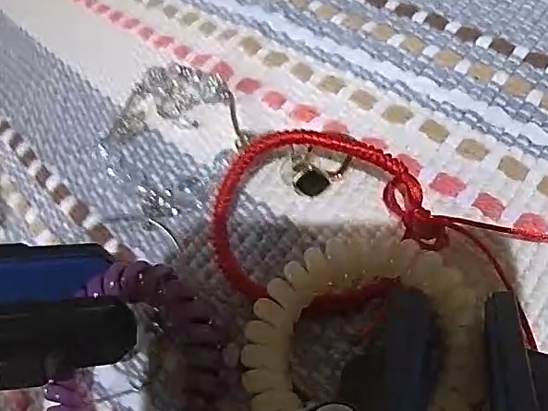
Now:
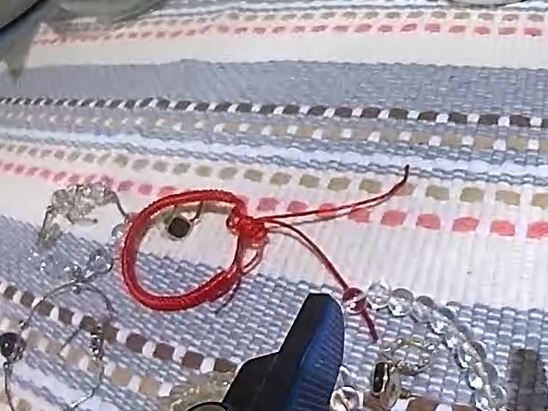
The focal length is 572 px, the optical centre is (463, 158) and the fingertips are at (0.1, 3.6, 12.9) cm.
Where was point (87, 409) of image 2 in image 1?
[128, 407]
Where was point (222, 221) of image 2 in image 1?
[375, 190]
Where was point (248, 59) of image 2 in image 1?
out of view
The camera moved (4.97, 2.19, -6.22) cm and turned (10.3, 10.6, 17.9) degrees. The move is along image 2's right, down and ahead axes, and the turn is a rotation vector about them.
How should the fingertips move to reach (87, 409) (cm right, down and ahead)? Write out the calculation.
Same point in image 1: (128, 407)
Lens distortion: large, but it mostly cancels out here
Without the rotation = (128, 407) rotated by (-10.3, -10.6, -17.9) degrees = (53, 728)
Shift in y = 728 - 409 = 319 px
Pixels from centre = 728 - 158 = 570 px
Depth = (focal length * move down - pixels from centre * move ahead) / shift = (572 * 2.19 - 570 * (-6.22)) / 319 = (1252.68 - (-3545.4)) / 319 = 4798.08 / 319 = 15.0 cm
Right of the camera: about -12.9 cm
Down from the camera: about 8.6 cm
Offset = (right, down, depth) - fingertips = (-12.9, 8.6, 15.0) - (0.1, 3.6, 12.9) = (-13.0, 5.0, 2.1) cm
If I closed now, would that point be between the fingertips? no
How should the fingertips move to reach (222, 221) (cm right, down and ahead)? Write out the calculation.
Same point in image 1: (375, 190)
Lens distortion: large, but it mostly cancels out here
Without the rotation = (375, 190) rotated by (-10.3, -10.6, -17.9) degrees = (291, 343)
Shift in y = 343 - 221 = 122 px
Pixels from centre = 343 - 158 = 185 px
Depth = (focal length * move down - pixels from centre * move ahead) / shift = (572 * 2.19 - 185 * (-6.22)) / 122 = (1252.68 - (-1150.7)) / 122 = 2403.38 / 122 = 19.7 cm
Right of the camera: about -8.9 cm
Down from the camera: about 2.3 cm
Offset = (right, down, depth) - fingertips = (-8.9, 2.3, 19.7) - (0.1, 3.6, 12.9) = (-9.0, -1.3, 6.8) cm
If I closed now, would that point be between the fingertips? no
